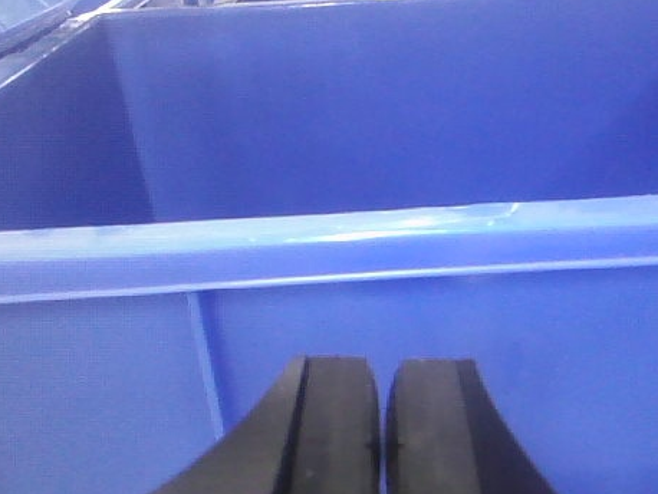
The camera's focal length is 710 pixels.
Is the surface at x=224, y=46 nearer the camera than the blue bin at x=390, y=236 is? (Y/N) N
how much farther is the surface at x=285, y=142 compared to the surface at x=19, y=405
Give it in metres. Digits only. 0.290
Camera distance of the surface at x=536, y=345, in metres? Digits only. 0.223
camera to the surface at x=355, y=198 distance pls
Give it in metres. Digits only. 0.543
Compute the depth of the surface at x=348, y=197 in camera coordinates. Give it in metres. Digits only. 0.543
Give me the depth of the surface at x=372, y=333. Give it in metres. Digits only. 0.219
